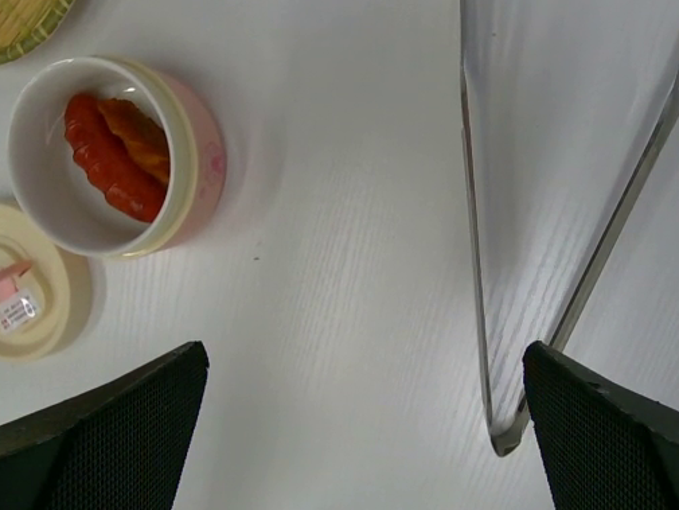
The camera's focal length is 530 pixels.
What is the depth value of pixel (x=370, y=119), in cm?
31.2 cm
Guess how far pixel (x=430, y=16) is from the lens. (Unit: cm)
29.5 cm
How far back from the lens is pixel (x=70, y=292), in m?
0.366 m
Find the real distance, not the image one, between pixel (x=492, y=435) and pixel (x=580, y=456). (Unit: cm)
22.9 cm
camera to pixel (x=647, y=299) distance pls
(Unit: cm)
28.4 cm
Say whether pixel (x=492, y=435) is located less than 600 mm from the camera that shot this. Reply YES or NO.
YES
